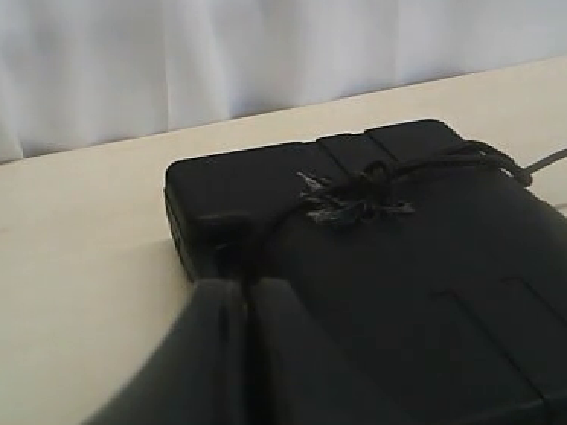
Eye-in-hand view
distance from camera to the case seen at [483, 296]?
around 39.1 cm
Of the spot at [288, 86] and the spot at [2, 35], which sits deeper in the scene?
the spot at [288, 86]
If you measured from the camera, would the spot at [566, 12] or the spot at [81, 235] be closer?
the spot at [81, 235]
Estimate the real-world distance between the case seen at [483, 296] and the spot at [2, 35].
around 45.4 cm
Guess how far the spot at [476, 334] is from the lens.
around 36.6 cm
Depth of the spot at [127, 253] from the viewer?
around 54.2 cm
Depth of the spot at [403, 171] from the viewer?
around 49.6 cm
